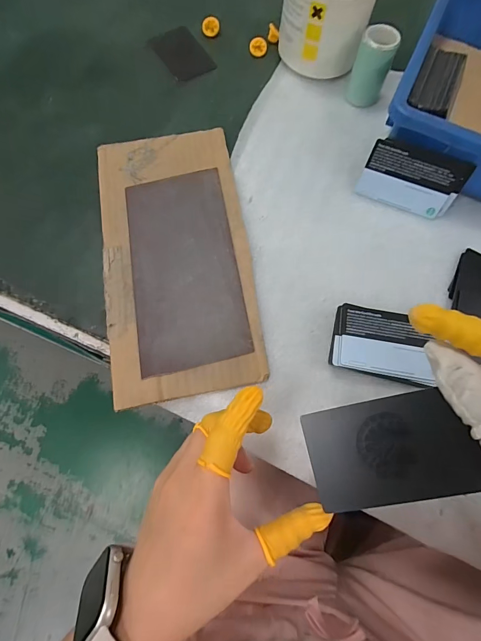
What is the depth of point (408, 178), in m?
0.325
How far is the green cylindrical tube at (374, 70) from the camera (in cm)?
36.4
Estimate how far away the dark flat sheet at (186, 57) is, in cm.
41.6
